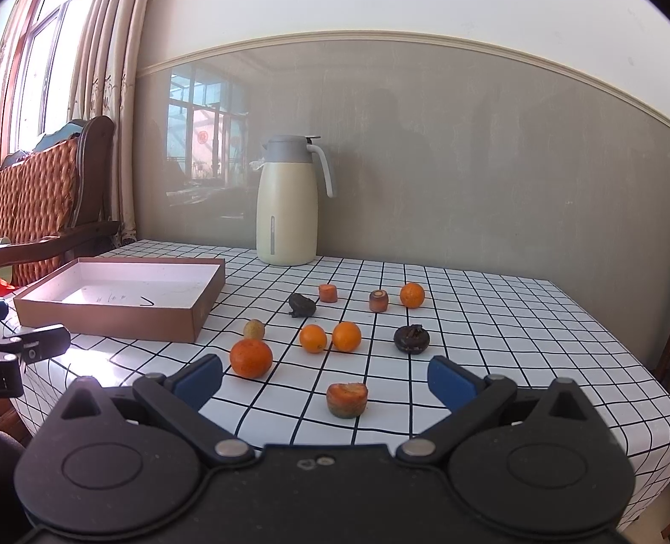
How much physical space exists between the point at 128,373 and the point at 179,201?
66.7 cm

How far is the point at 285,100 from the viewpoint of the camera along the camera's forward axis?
69.3cm

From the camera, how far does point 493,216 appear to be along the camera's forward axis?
67.2 centimetres

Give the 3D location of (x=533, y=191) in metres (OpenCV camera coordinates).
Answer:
(0.472, -0.194, 0.634)

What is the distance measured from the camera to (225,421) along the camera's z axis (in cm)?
23.7

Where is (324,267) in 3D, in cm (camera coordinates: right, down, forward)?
(-2.3, -0.9, 66.7)

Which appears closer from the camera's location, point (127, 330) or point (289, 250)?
point (127, 330)

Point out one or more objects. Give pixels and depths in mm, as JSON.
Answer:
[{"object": "box", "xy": [117, 311], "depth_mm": 324}, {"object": "table", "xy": [504, 334], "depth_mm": 409}]

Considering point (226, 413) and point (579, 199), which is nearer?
point (226, 413)

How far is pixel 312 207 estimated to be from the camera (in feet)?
2.135

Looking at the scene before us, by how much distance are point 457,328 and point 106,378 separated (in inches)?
17.72

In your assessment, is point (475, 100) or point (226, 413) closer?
point (226, 413)

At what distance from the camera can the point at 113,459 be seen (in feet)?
0.137

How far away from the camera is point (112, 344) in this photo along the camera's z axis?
32.1 centimetres

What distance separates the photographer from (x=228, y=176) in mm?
773

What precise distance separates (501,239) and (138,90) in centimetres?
113.2

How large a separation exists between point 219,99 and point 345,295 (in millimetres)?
626

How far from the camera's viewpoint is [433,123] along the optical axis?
64.4cm
